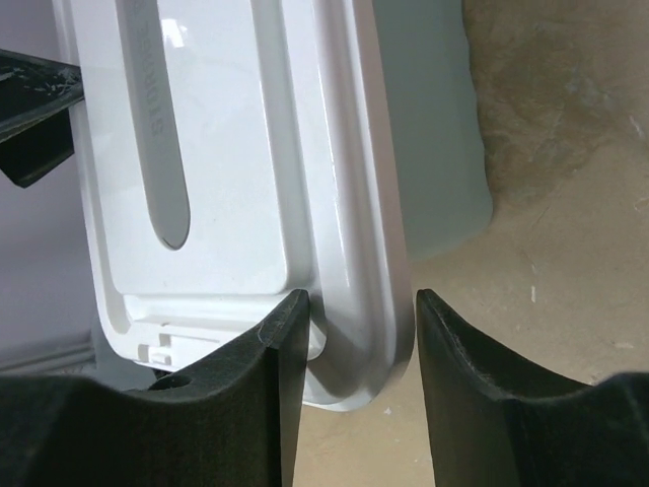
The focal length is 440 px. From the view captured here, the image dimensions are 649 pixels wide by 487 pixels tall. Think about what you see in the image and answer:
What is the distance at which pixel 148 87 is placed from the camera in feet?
0.67

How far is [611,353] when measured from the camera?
8.27 inches

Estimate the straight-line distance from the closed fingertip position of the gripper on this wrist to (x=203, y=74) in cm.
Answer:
10.0

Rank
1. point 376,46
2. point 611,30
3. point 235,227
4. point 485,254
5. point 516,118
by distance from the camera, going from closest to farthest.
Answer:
point 376,46, point 235,227, point 611,30, point 516,118, point 485,254

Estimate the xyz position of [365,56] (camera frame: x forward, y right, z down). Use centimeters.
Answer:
(13.0, 1.2, -5.5)

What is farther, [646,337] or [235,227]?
[646,337]

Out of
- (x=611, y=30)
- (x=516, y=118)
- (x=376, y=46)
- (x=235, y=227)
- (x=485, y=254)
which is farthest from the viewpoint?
(x=485, y=254)

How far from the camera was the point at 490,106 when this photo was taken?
0.25m

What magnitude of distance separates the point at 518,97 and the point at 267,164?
161mm

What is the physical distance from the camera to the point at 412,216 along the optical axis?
9.31 inches

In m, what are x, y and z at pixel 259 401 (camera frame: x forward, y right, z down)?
(0.079, -0.011, 0.028)

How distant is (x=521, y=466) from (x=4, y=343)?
884mm

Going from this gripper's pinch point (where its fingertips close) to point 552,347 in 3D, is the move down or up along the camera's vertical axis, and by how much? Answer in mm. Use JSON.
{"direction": "down", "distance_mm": 40}

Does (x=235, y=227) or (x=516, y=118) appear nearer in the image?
(x=235, y=227)

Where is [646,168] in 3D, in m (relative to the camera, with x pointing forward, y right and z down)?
(0.192, 0.151, -0.035)

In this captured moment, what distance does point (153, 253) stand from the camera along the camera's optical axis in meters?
0.22

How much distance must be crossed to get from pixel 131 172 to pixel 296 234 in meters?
0.12

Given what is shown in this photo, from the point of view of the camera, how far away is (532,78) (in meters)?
0.23

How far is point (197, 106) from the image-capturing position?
0.17 meters

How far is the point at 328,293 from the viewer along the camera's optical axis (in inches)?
5.33

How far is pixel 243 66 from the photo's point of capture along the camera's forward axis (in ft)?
0.49

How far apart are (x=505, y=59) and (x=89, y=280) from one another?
720 millimetres

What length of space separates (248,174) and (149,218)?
0.268 feet

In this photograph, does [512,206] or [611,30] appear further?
[512,206]

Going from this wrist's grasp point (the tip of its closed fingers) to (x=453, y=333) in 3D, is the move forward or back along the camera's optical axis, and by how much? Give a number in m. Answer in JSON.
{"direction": "back", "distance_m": 0.052}

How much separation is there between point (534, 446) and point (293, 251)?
0.10 m

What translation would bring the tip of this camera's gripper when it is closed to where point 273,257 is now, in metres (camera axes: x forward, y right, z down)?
(0.002, -0.030, -0.013)
